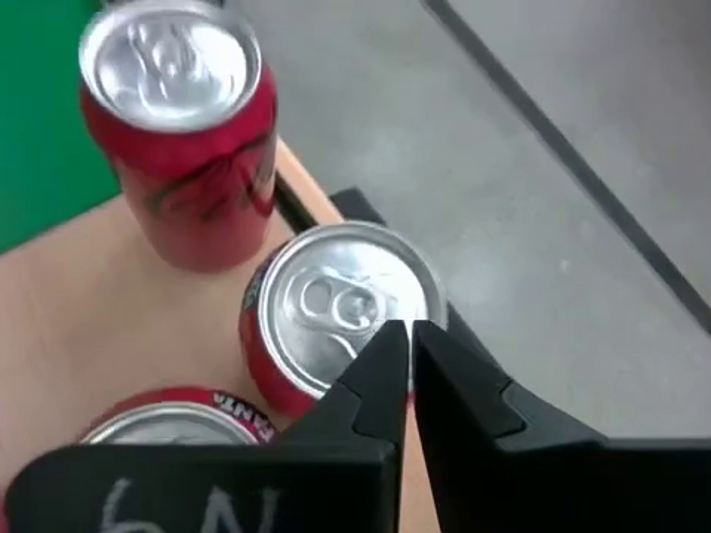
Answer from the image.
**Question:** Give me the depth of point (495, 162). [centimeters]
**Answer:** 140.2 cm

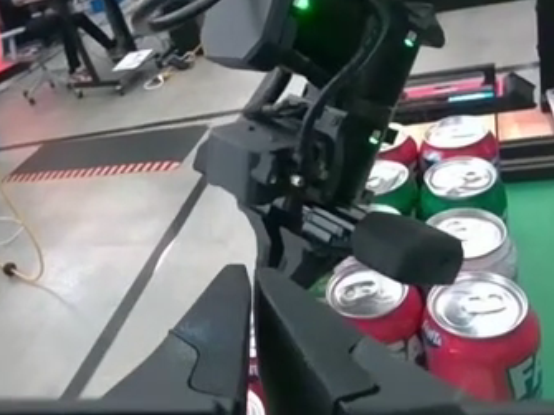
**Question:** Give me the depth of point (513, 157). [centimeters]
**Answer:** 71.5 cm

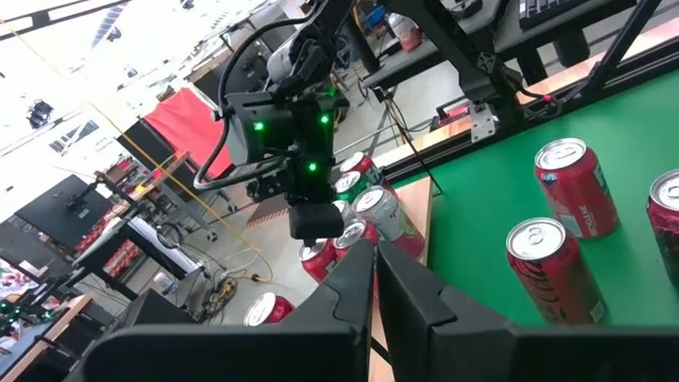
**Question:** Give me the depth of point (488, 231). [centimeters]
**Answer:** 54.9 cm

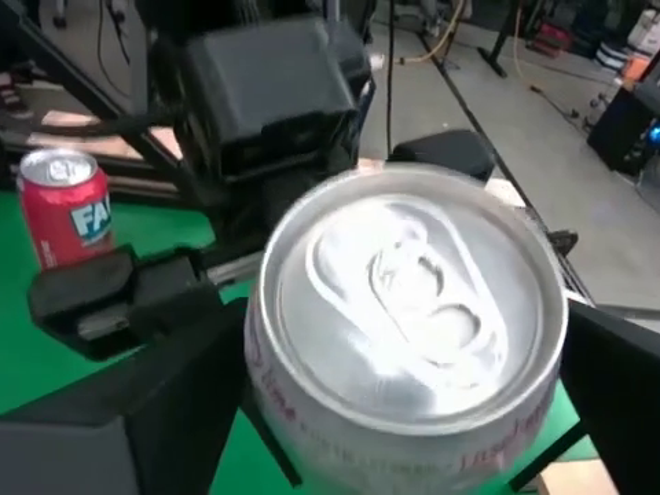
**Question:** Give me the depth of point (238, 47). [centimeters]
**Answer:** 12.9 cm

